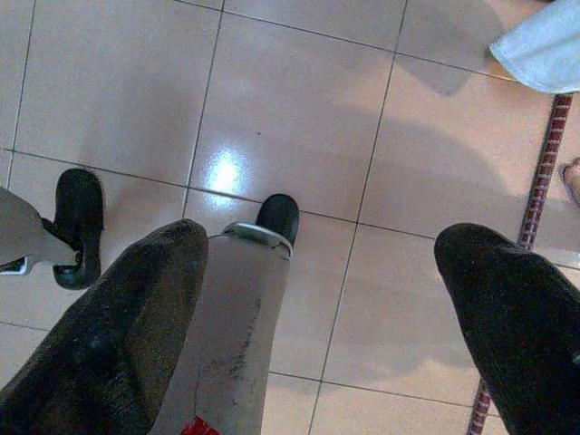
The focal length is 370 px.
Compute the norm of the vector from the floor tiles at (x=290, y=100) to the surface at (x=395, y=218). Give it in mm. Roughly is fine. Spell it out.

two hundred seventy-two millimetres

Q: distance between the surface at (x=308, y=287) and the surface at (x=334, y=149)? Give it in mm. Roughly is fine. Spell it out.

two hundred forty-four millimetres

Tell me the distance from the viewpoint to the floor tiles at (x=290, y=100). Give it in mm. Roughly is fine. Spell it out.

six hundred three millimetres

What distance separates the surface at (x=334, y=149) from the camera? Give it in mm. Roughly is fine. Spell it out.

six hundred fifteen millimetres

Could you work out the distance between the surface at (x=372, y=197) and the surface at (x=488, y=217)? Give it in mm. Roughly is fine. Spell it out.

two hundred fifteen millimetres

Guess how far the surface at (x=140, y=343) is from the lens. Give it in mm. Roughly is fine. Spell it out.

sixty-four millimetres

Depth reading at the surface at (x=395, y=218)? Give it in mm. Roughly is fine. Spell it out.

six hundred thirty-four millimetres

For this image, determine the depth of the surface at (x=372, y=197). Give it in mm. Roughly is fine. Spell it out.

six hundred twenty-eight millimetres

